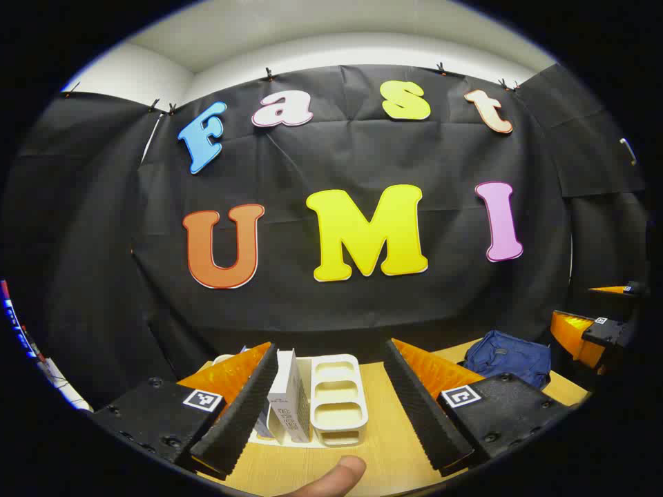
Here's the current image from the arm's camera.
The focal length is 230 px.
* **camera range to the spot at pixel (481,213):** 561 millimetres
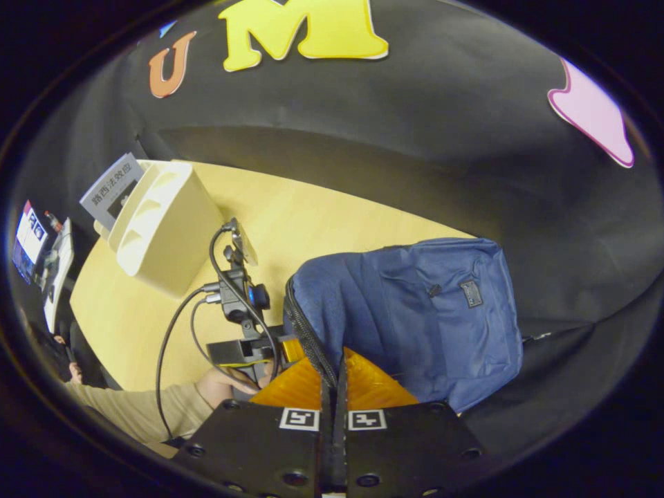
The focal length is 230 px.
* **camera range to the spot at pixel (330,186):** 539 millimetres
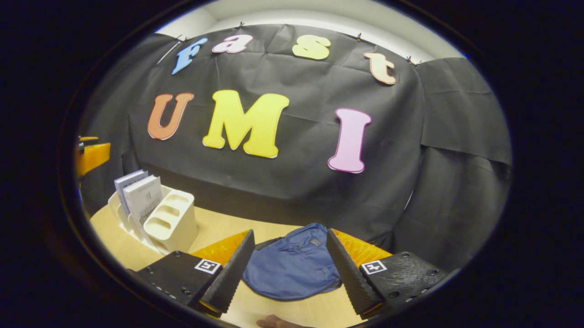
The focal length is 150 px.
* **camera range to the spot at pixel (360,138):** 598 millimetres
